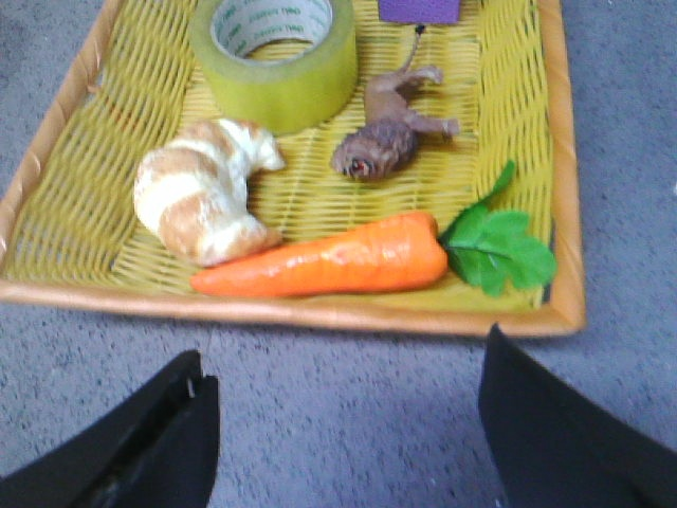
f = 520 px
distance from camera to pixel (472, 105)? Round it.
Approx. 0.36 m.
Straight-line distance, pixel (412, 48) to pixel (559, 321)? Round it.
Approx. 0.23 m.
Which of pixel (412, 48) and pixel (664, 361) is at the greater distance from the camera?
Pixel (412, 48).
